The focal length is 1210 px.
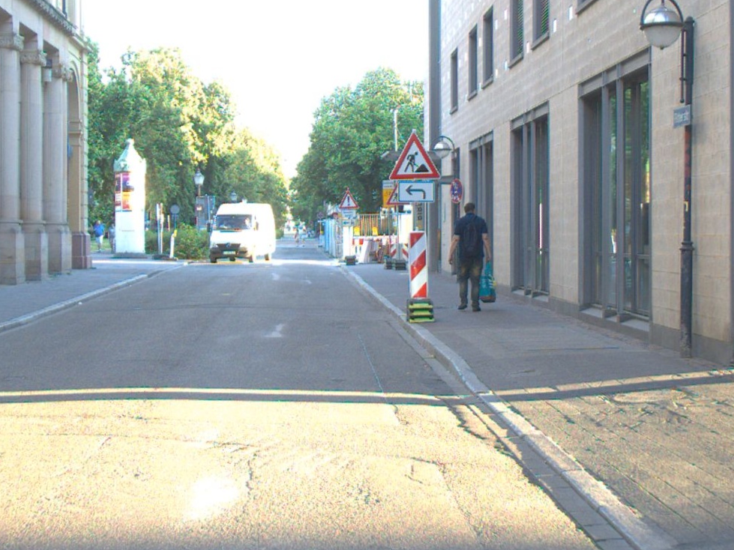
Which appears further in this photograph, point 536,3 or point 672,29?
point 536,3

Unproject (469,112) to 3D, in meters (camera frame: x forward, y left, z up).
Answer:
(30.56, -2.60, 3.93)

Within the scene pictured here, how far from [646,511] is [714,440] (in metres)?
2.09

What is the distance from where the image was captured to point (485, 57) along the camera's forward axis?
28.0m

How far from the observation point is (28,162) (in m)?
32.2

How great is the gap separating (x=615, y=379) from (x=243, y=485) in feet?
18.4

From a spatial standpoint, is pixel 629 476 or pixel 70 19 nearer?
pixel 629 476

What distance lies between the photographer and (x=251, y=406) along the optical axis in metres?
10.6

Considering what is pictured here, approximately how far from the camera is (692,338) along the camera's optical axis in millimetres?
13043

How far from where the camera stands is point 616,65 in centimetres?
1641

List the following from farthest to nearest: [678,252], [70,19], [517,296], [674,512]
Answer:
[70,19] → [517,296] → [678,252] → [674,512]

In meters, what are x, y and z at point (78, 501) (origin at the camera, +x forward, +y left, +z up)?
(6.90, 1.65, -1.23)

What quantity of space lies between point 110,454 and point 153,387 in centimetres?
352

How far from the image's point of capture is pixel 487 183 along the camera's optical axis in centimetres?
2825

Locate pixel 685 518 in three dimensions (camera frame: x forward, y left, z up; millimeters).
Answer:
(6501, -1682, -1225)

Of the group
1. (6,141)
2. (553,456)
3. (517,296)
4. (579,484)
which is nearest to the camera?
(579,484)

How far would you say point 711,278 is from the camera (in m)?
12.7

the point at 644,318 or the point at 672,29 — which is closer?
the point at 672,29

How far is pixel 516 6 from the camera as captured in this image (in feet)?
79.9

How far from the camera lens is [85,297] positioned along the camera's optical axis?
88.6 ft

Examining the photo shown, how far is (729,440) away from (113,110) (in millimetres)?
71313

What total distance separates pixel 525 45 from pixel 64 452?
16.1 metres

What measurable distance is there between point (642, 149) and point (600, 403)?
20.9 ft
